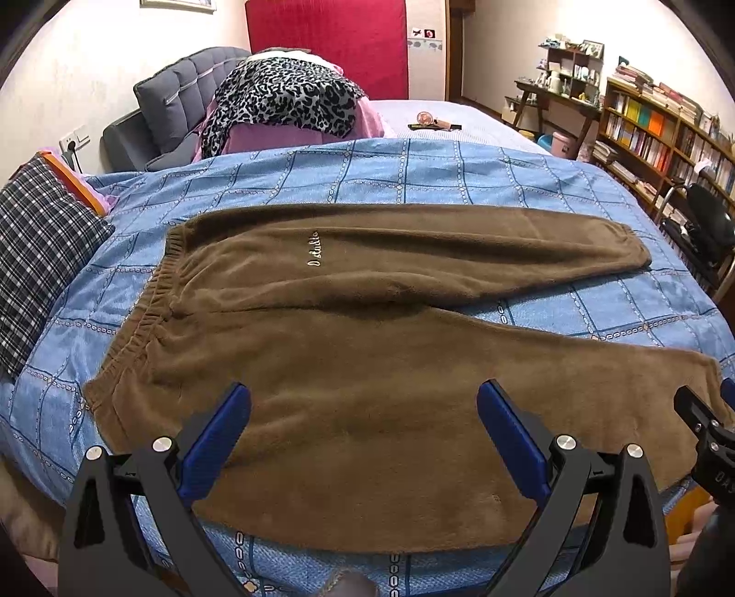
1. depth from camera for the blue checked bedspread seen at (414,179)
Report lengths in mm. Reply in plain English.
It's about 536 mm away.
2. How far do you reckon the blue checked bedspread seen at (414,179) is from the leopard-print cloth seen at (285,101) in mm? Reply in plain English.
I get 682 mm.
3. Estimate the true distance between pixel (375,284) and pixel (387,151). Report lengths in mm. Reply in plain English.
Best guess: 441 mm.
